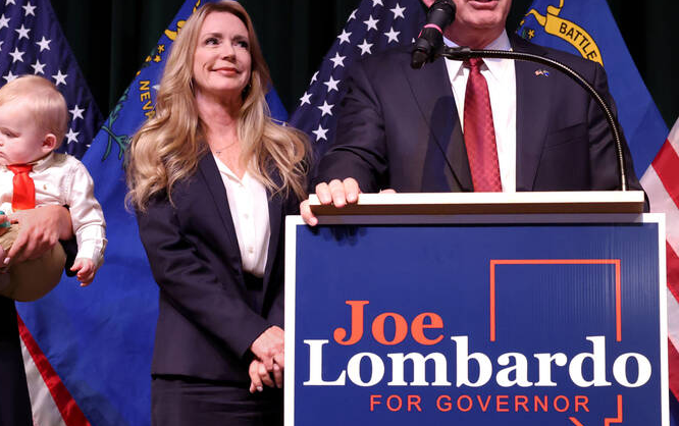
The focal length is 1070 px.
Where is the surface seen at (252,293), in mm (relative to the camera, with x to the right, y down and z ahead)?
(-205, 189, 2546)

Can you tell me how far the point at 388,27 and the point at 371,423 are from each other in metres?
2.06

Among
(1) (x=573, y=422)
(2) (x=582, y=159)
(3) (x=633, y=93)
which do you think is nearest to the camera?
(1) (x=573, y=422)

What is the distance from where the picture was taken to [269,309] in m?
2.53

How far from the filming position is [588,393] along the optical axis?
1.64 m

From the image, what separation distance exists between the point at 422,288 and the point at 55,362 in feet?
6.36

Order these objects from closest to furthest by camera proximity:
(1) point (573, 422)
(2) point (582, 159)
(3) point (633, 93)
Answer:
(1) point (573, 422) → (2) point (582, 159) → (3) point (633, 93)

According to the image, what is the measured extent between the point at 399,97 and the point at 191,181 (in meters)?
0.55

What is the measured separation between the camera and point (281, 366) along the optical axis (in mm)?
2316

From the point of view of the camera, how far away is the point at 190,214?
100 inches

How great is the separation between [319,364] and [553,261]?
406 millimetres

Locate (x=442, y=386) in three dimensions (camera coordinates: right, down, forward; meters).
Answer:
(0.16, 0.27, 1.68)

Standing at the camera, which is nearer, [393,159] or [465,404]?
[465,404]

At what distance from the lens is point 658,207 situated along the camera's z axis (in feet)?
10.6

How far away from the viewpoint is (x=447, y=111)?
92.5 inches

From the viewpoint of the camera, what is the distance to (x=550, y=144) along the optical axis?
2300mm

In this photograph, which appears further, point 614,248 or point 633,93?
point 633,93

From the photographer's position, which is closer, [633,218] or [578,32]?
[633,218]

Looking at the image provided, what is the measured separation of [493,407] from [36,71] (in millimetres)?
2459

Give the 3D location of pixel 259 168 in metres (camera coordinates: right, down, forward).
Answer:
(-0.19, -0.11, 2.62)

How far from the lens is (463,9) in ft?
8.21

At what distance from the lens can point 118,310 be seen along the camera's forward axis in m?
3.36

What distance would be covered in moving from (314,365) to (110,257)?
1.80 metres
